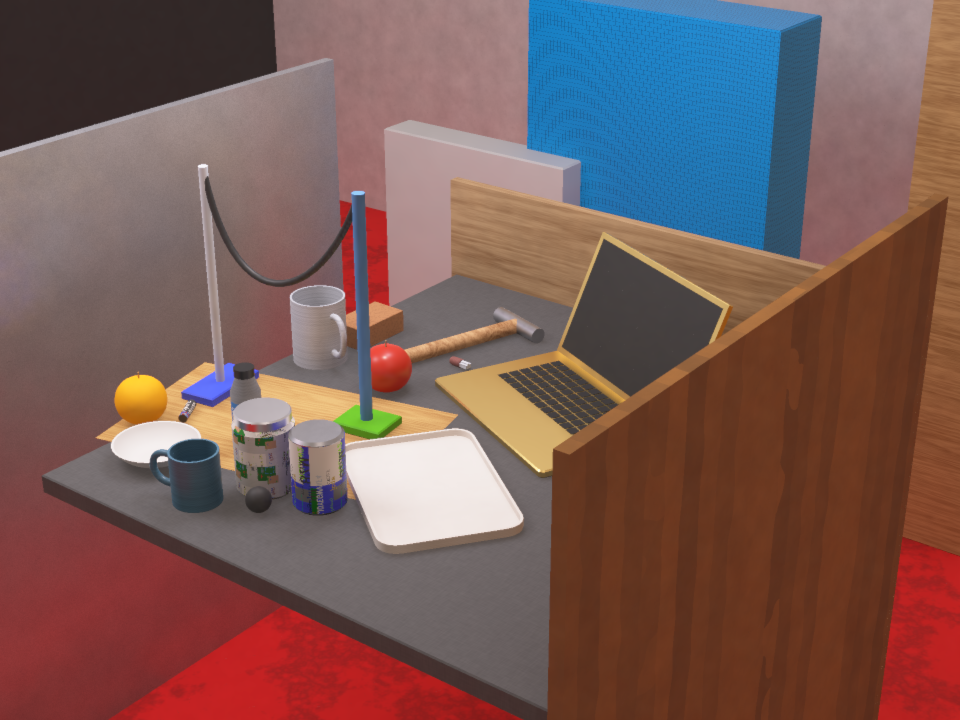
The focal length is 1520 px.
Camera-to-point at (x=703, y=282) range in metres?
2.48 metres
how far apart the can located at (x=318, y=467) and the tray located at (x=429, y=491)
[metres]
0.17 metres
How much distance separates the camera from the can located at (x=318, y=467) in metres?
1.99 metres
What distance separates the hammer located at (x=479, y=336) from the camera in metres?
2.51 metres
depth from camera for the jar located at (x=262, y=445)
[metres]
2.02 metres
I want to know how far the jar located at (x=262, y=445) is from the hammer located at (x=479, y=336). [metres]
0.58 metres
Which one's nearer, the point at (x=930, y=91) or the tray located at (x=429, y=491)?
the tray located at (x=429, y=491)
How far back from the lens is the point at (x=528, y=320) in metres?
2.61 metres
